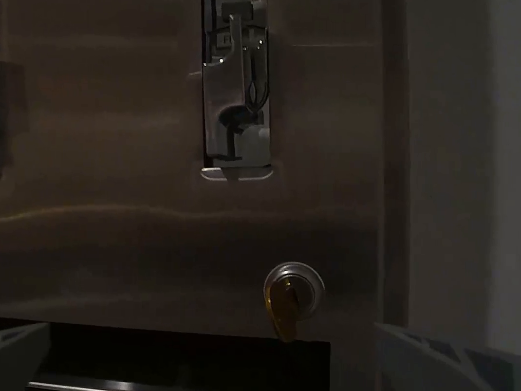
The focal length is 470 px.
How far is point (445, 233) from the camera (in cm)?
22.6
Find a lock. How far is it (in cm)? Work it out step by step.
Location: (290, 286)
Edge pixels: (271, 320), (310, 267)
Size in the image = √((310 − 271)² + (320 − 267)²) = 66 px
Real size ≈ 2.5 cm
Depth = focal length × real size / size in the image = 470 × 2.5 / 66 = 17.8 cm
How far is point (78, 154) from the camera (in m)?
0.203
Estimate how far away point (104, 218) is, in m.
0.202
